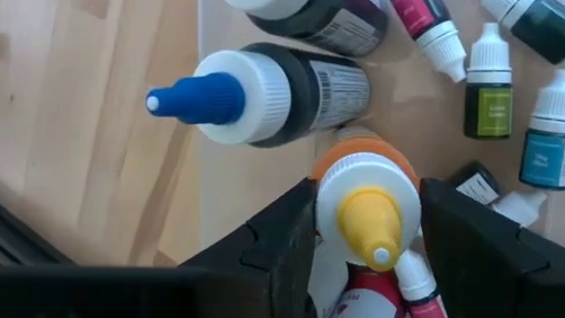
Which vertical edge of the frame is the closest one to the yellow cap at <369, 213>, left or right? right
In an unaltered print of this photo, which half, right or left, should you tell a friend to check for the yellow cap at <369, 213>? right
